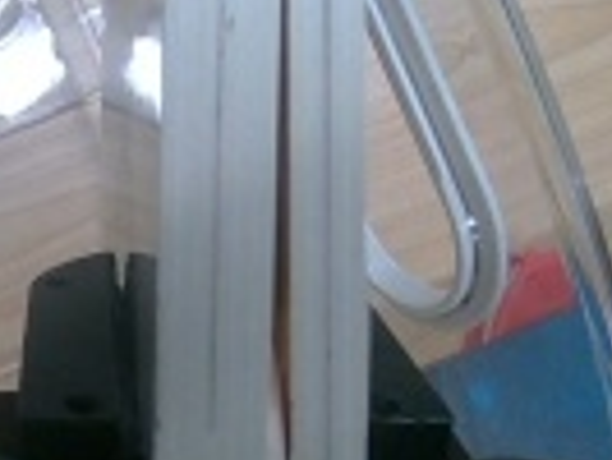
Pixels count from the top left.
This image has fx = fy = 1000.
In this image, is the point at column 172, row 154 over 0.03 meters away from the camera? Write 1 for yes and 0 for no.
1
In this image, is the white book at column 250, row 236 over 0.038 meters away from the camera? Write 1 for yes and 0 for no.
1
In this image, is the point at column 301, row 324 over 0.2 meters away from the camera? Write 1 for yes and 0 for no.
0
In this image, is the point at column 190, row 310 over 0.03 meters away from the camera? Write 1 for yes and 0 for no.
1
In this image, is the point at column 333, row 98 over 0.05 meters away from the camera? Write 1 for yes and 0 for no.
1
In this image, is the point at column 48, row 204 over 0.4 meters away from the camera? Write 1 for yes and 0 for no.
0
